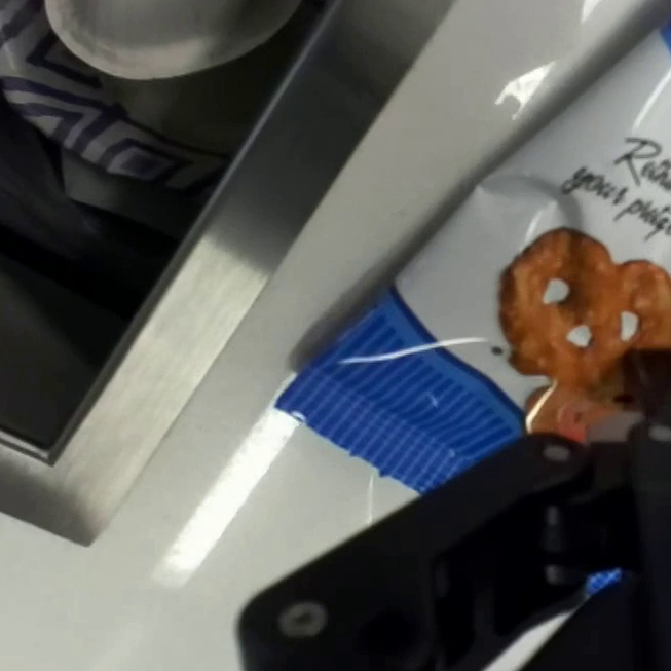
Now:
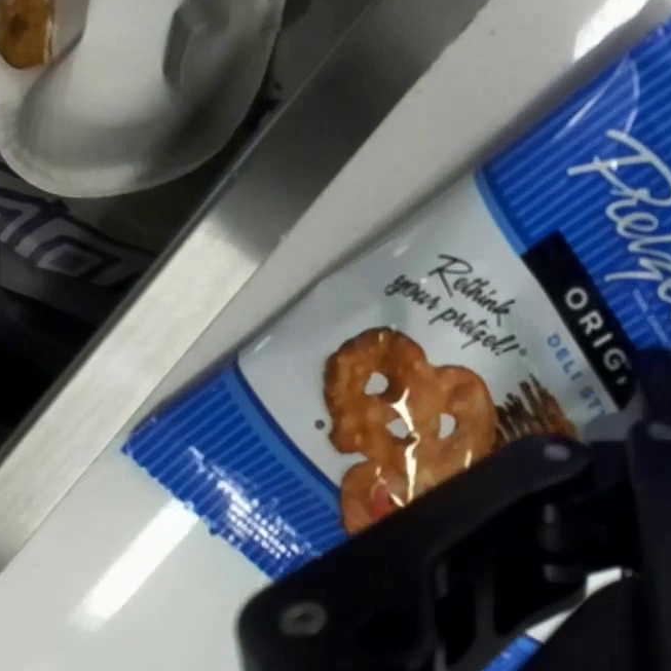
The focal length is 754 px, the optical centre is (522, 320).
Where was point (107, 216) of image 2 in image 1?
[170, 118]
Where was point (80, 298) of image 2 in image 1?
[154, 207]
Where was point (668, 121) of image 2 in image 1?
out of view
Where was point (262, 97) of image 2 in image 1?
out of view
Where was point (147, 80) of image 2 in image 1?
out of view
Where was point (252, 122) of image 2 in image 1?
out of view
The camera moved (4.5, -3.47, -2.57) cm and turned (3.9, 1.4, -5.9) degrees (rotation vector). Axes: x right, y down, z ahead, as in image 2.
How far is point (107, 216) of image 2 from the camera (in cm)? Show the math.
Match in image 1: (170, 118)
Lens distortion: small
Without the rotation = (170, 118) rotated by (-3.9, -1.4, 5.9) degrees = (174, 134)
Shift in y = 134 - 216 = -82 px
Pixels from centre = 134 - 320 = -186 px
Depth = (focal length * move down - pixels from centre * move ahead) / shift = (754 * (-3.47) - (-186) * (-2.57)) / (-82) = (-2616.38 - 478.02) / (-82) = -3094.4 / (-82) = 37.7 cm
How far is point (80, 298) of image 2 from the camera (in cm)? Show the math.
Match in image 1: (154, 207)
Lens distortion: small
Without the rotation = (154, 207) rotated by (-3.9, -1.4, 5.9) degrees = (146, 220)
Shift in y = 220 - 298 = -78 px
Pixels from centre = 220 - 320 = -100 px
Depth = (focal length * move down - pixels from centre * move ahead) / shift = (754 * (-3.47) - (-100) * (-2.57)) / (-78) = (-2616.38 - 257) / (-78) = -2873.38 / (-78) = 36.8 cm
